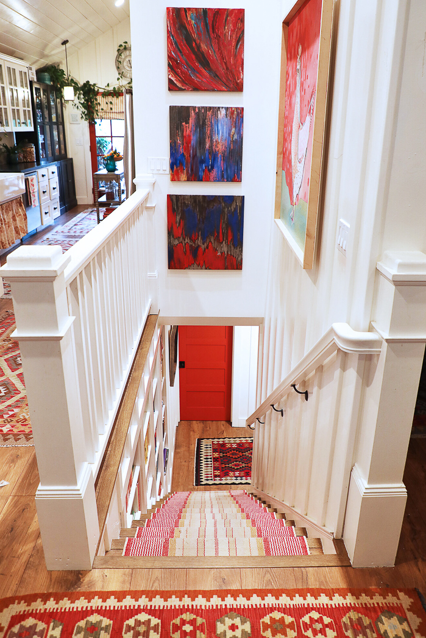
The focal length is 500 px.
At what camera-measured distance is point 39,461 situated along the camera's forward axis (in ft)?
5.17

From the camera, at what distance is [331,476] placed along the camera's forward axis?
188 centimetres

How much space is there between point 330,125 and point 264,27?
6.02 ft

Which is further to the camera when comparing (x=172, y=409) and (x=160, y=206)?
(x=172, y=409)

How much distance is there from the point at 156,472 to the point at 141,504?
92 centimetres

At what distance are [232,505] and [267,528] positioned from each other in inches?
48.4

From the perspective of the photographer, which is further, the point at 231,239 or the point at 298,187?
the point at 231,239

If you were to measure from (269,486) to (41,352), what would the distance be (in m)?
2.42

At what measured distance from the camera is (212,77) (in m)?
3.26

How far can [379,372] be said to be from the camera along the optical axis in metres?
1.52

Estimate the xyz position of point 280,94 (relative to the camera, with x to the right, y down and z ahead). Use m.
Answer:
(0.37, -1.22, 2.70)

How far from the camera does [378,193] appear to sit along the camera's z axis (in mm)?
1390

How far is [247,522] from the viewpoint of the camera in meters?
2.62

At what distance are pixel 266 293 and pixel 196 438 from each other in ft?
11.5

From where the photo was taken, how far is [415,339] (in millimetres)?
1464

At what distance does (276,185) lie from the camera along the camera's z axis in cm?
282

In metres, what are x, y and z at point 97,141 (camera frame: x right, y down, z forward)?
(-2.22, -3.44, 9.74)

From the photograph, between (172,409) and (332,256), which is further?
(172,409)

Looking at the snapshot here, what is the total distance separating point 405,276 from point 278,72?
7.92ft

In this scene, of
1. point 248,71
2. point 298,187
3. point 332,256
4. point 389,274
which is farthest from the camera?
point 248,71

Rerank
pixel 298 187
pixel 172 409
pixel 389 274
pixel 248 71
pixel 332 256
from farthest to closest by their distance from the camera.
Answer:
pixel 172 409
pixel 248 71
pixel 298 187
pixel 332 256
pixel 389 274

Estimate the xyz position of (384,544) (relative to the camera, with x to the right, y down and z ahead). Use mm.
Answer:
(584, 767, 1718)

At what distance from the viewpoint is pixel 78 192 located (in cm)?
1011
